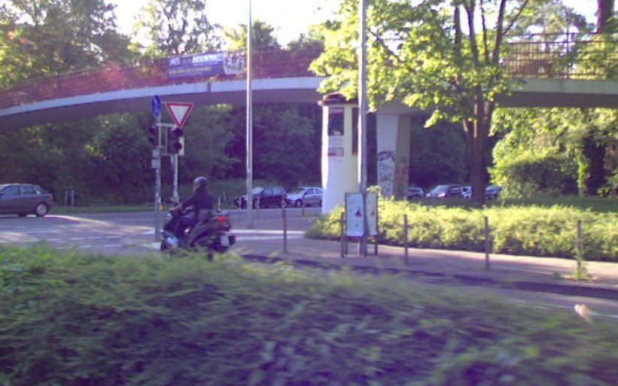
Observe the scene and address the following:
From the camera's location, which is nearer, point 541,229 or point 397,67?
point 541,229

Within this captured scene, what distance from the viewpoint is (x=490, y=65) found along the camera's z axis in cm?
1819

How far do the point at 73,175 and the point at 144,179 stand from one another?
442 centimetres

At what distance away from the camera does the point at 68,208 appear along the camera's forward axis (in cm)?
4565

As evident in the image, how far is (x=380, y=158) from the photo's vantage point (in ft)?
90.6

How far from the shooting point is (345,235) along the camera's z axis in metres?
18.7

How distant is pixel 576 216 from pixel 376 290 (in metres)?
6.37

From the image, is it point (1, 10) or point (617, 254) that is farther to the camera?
point (1, 10)

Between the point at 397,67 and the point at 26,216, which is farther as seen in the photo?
the point at 26,216

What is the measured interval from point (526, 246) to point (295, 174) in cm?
4743

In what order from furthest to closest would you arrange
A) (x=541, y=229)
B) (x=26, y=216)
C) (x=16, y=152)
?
(x=16, y=152) > (x=26, y=216) > (x=541, y=229)

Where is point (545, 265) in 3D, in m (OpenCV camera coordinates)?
(4.36, 1.29, 14.15)

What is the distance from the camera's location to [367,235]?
15.0 m

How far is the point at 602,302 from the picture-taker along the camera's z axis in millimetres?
10819

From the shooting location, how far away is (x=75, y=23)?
5838cm

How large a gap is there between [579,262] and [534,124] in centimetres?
2045

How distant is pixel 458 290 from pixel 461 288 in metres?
0.27

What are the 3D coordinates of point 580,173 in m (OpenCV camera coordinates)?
(11.41, -0.82, 32.18)

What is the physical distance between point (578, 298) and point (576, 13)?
85.9 ft

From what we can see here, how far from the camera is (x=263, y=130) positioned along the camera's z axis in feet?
214

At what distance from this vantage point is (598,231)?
49.4 feet

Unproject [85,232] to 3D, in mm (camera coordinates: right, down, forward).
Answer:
(-8198, 1413, 27286)

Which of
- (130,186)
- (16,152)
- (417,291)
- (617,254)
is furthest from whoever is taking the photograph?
(16,152)
